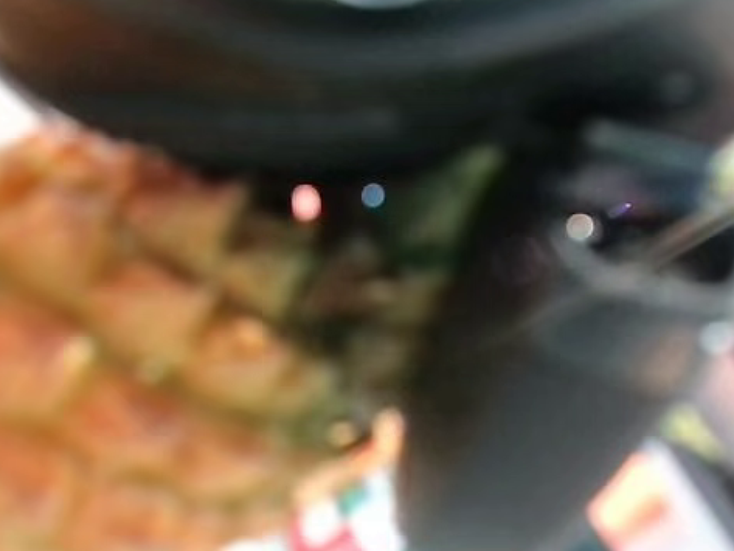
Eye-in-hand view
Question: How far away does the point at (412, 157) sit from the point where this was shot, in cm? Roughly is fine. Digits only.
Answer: 7

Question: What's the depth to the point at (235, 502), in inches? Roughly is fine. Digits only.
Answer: 3

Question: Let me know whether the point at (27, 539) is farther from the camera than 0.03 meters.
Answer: Yes

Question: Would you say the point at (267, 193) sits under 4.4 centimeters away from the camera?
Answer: No

